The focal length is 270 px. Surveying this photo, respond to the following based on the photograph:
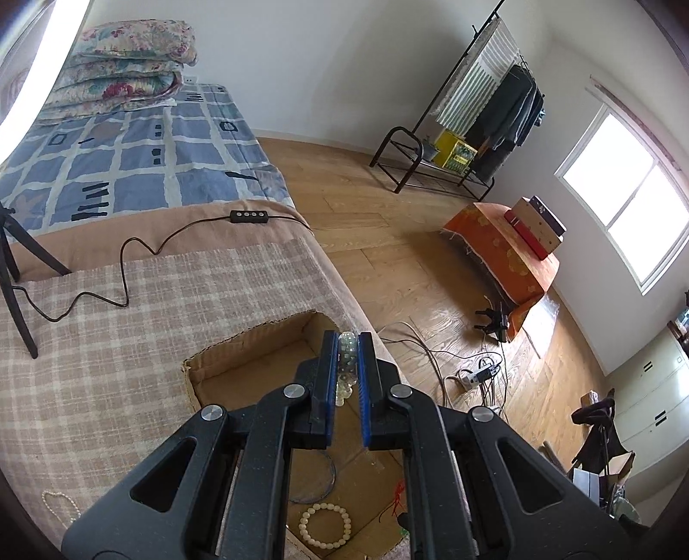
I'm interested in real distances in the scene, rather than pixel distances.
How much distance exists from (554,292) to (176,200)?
316.6 centimetres

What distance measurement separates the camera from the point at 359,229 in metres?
1.21

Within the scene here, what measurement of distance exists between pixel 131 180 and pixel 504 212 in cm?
198.5

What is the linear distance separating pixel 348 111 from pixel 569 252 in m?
2.71

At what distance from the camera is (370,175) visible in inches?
67.04

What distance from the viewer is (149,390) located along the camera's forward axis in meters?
0.20

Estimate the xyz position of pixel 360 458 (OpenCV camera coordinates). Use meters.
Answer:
(0.017, 0.217, 0.253)

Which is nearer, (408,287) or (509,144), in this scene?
(408,287)

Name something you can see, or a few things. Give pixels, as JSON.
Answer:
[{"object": "cream bead bracelet", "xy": [326, 526]}]

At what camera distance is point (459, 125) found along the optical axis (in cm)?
161.9

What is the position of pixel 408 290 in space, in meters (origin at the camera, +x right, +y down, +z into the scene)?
(0.257, 0.079, 1.068)

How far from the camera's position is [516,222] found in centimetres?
147.8

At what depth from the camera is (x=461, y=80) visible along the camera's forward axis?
125.1 cm

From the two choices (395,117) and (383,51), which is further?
(395,117)

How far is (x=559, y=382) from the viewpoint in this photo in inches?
47.24

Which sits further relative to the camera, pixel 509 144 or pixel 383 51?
pixel 509 144

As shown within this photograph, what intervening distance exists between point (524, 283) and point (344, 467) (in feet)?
4.57

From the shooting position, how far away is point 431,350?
903 mm
